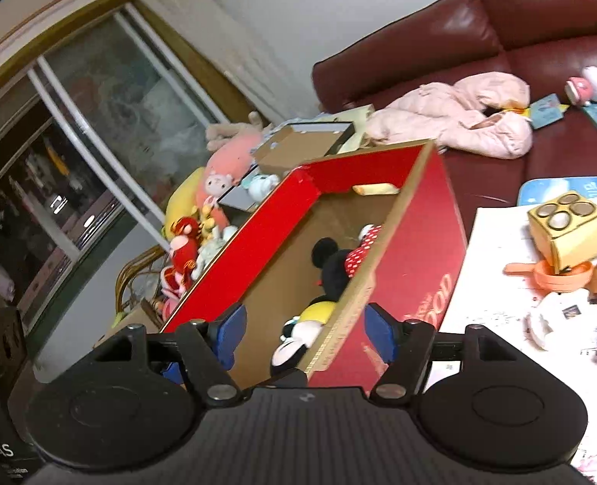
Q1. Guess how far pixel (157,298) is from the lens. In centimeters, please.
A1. Roughly 152.9 cm.

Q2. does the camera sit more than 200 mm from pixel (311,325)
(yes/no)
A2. Yes.

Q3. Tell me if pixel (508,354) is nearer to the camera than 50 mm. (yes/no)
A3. No.

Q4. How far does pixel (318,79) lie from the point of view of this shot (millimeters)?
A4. Roughly 1284 mm.

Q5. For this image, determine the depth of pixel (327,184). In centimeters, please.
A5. Roughly 50.8 cm.

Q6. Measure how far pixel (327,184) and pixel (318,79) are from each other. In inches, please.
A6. Roughly 41.6 in.

